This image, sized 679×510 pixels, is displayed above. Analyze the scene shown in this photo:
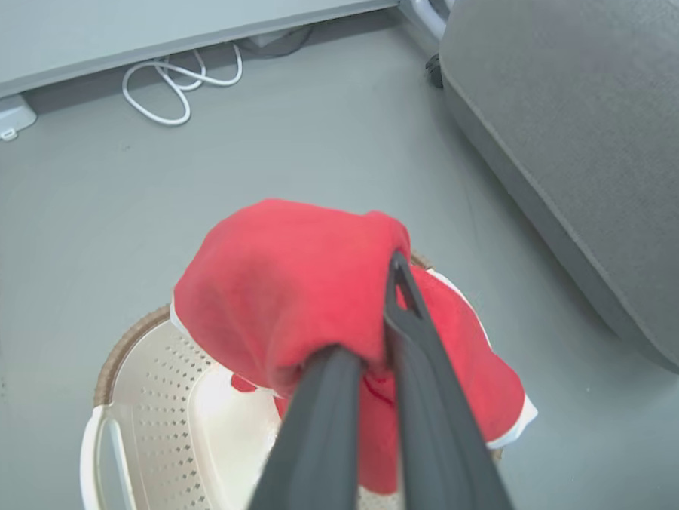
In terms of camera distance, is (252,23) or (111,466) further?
(252,23)

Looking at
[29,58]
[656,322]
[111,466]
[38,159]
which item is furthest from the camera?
[38,159]

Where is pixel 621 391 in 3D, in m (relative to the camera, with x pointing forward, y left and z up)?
(0.436, -0.366, -0.179)

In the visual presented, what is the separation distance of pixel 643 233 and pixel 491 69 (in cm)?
25.9

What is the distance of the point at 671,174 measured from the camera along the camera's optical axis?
0.271 m

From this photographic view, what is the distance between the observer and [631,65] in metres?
0.275

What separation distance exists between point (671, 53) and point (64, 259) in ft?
2.258

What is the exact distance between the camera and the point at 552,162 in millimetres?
384

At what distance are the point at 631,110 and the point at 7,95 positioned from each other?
773mm

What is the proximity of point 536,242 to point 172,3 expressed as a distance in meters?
0.637

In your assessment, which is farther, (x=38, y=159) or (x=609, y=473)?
(x=38, y=159)

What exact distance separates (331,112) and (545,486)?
61.5cm

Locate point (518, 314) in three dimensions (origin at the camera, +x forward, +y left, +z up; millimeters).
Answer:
(482, -246, -83)

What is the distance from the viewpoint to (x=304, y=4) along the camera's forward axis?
602 mm

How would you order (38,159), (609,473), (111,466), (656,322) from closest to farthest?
(111,466) → (656,322) → (609,473) → (38,159)

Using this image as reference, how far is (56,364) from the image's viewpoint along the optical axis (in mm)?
451

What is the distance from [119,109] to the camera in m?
0.612

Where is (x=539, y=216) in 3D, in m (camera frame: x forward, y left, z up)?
(0.445, -0.259, 0.050)

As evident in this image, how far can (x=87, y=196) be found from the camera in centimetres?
54.3

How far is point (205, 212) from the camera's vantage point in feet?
1.765

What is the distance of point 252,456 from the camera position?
400mm

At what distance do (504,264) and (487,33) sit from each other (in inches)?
12.19

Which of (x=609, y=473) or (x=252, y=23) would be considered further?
(x=252, y=23)
